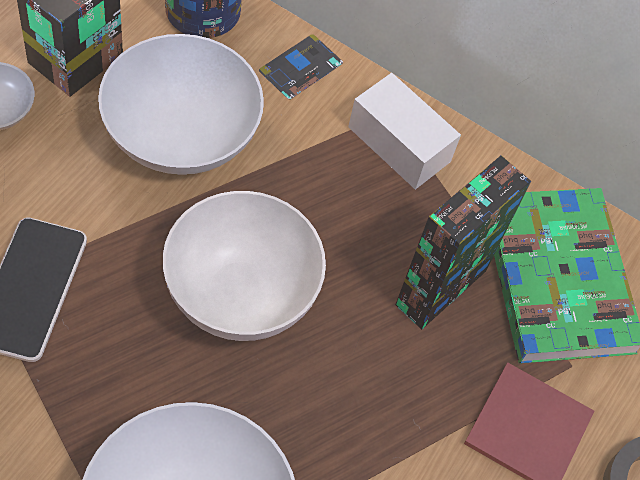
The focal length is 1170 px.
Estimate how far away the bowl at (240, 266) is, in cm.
114.1
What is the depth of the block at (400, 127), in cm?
127.8
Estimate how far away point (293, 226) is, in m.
1.178
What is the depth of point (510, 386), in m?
1.159
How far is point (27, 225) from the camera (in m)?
1.187
